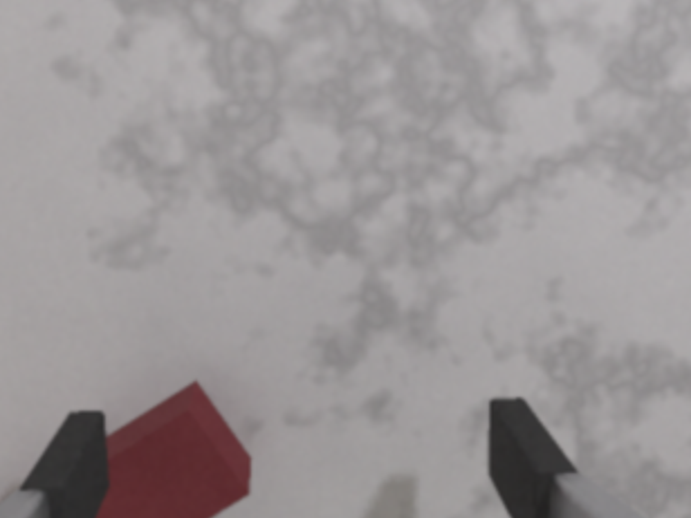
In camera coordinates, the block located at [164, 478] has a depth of 19.1 cm.
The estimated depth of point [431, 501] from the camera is 22.2 cm.
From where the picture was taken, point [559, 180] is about 19.8 cm away.
